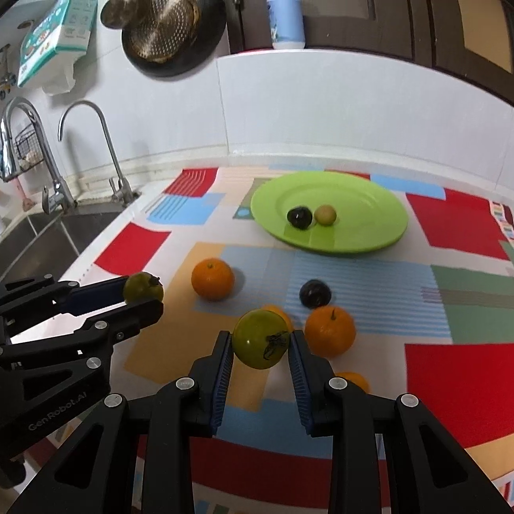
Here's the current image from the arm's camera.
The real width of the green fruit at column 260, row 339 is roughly 2.7 centimeters.
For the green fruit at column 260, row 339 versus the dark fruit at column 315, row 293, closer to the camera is the green fruit.
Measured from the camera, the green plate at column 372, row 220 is 29.6 centimeters away.
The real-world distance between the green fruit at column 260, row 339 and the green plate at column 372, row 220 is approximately 26.0 centimeters.
